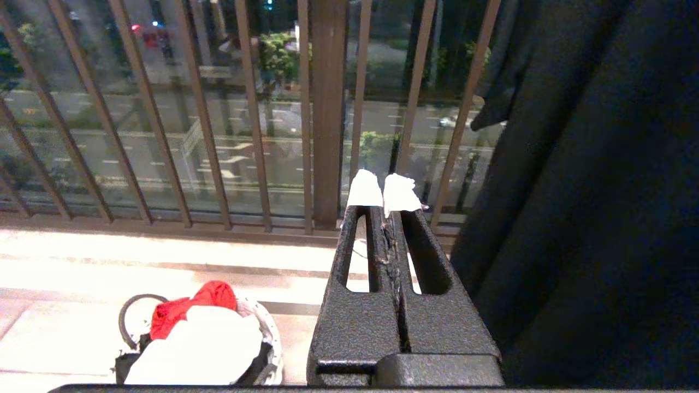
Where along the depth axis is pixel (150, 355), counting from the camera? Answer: about 76.4 cm
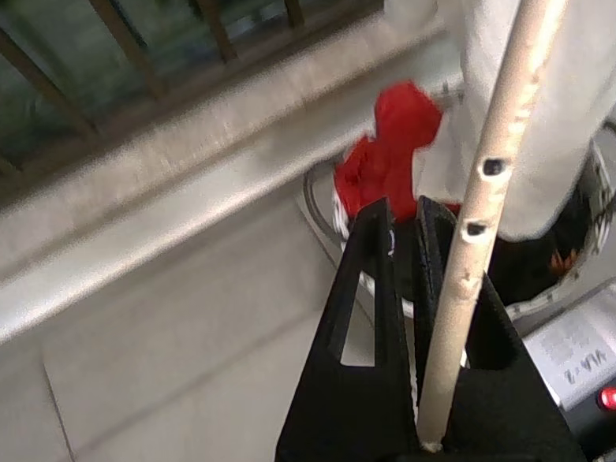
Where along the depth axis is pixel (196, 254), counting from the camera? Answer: about 109.3 cm
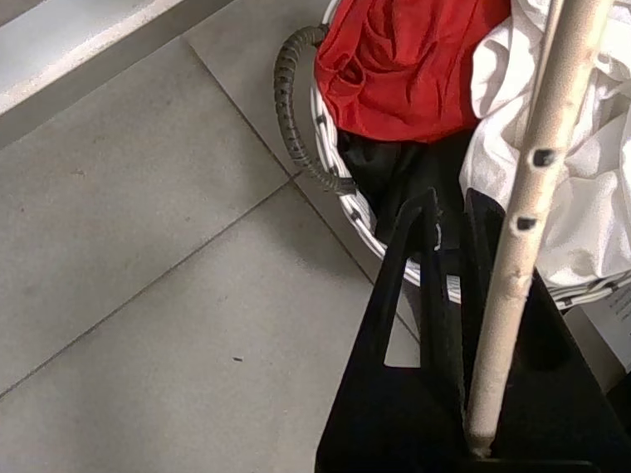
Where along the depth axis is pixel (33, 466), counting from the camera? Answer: about 74.0 cm
